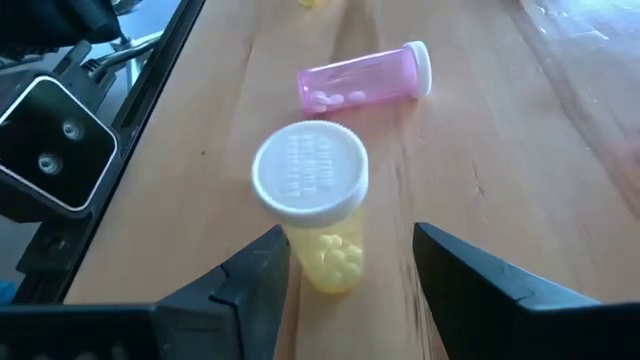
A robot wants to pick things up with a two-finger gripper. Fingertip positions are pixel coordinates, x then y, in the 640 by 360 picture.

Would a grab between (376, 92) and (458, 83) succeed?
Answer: No

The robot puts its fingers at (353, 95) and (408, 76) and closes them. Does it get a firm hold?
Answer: No

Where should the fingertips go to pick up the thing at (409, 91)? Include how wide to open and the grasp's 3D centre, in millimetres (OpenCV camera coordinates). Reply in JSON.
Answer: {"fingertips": [[281, 95], [445, 75]], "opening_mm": 86, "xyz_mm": [19, -50, 171]}

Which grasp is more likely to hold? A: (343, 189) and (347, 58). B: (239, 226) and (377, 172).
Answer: B

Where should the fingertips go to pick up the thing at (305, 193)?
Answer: [[242, 247], [400, 205]]

